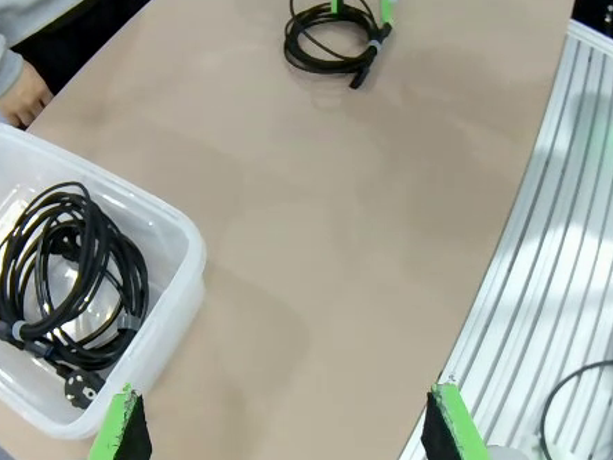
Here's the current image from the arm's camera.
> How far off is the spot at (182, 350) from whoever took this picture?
~464 millimetres
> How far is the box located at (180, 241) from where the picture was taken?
~420 millimetres
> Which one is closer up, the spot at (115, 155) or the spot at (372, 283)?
the spot at (372, 283)
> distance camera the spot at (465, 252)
~503 millimetres
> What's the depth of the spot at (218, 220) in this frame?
~528 millimetres
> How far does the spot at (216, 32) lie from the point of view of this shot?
~663 millimetres
